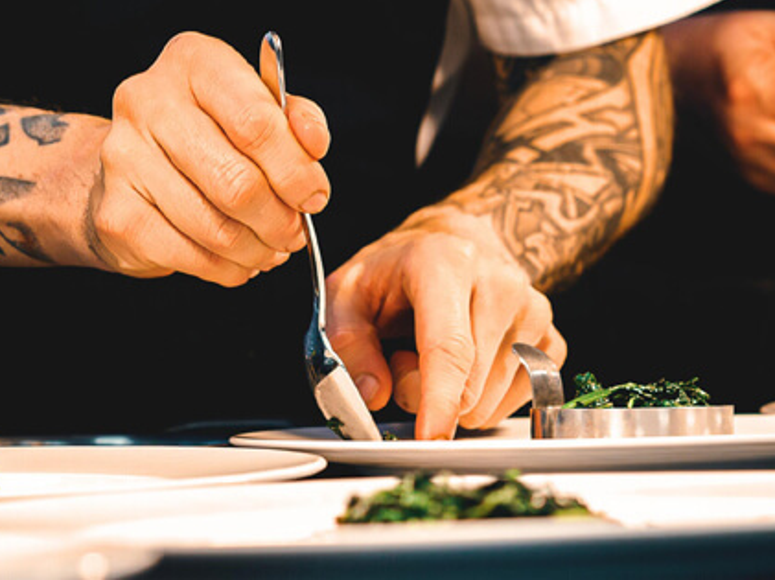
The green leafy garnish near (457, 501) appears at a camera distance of 28.8 in.
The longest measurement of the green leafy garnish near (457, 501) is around 3.5 in.
